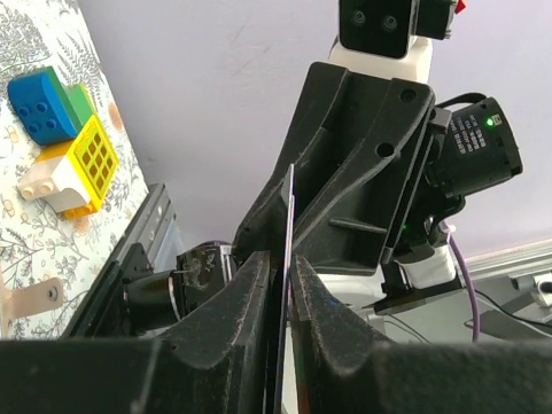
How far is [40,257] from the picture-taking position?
378 mm

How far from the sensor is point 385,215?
22.5 cm

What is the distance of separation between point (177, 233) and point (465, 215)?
20.37 inches

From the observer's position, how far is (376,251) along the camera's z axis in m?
0.226

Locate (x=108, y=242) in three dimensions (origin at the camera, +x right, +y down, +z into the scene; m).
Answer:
(-0.191, 0.041, 0.514)

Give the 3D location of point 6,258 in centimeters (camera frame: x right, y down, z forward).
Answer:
(-20.1, 3.9, 33.5)

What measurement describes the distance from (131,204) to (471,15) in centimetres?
55.2

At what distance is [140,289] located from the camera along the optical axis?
496 mm

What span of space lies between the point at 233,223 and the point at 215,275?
341 millimetres

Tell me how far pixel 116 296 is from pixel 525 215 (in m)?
0.709

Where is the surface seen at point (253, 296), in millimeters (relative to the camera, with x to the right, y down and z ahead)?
(-5, 21, 104)

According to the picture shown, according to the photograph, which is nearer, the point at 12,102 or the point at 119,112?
the point at 12,102

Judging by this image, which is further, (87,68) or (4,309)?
(87,68)

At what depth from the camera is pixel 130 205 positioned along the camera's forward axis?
1.995ft

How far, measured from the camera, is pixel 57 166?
0.381 m

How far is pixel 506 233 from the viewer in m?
0.826

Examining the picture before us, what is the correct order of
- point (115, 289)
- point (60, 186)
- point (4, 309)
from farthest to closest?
point (115, 289) → point (60, 186) → point (4, 309)

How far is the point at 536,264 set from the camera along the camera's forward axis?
826 millimetres

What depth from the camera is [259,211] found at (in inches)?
7.47

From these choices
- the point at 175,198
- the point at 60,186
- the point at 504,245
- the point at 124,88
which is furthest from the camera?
the point at 504,245

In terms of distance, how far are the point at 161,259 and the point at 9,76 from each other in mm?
347

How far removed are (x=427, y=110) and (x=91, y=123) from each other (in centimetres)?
36.2
